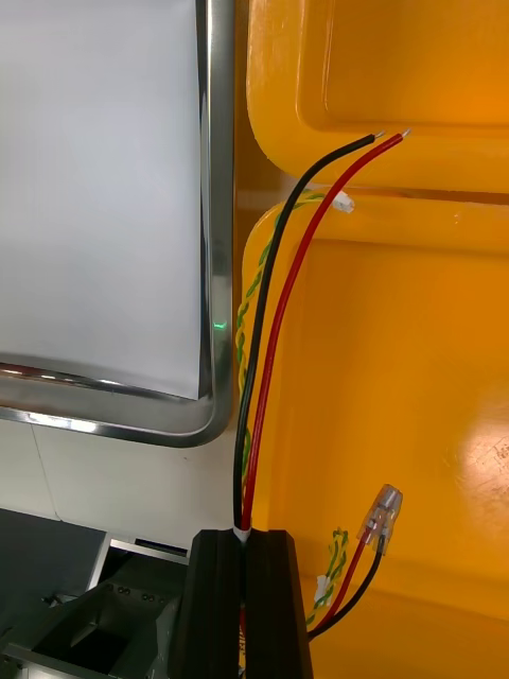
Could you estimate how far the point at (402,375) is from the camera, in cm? 22.8 centimeters
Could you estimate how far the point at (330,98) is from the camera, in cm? 17.8 centimeters
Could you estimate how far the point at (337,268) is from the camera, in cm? 21.1 centimeters
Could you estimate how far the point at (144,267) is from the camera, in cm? 23.1 centimeters
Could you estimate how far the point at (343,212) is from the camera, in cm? 13.7 centimeters
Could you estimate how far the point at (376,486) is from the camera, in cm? 26.4 centimeters
